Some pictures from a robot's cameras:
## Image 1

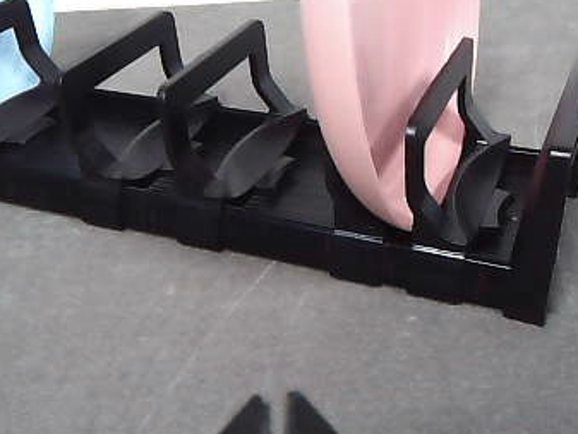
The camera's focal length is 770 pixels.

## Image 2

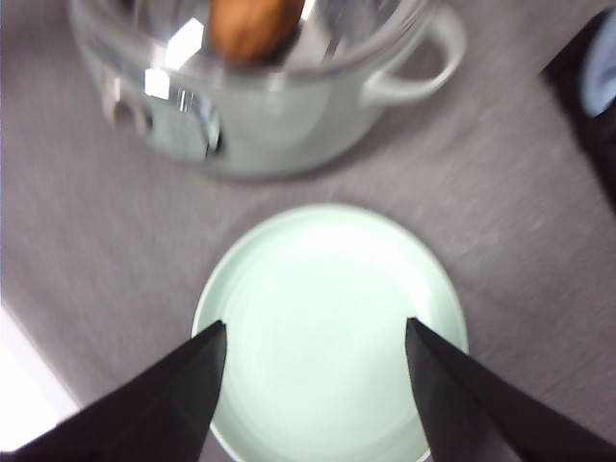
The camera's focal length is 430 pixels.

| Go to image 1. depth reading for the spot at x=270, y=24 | 646 mm. |
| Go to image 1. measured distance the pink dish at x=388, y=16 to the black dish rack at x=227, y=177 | 109 mm. |
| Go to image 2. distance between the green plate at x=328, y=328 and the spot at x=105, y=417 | 271 mm. |
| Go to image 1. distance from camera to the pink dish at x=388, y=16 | 368 mm. |
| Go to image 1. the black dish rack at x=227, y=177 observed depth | 386 mm. |
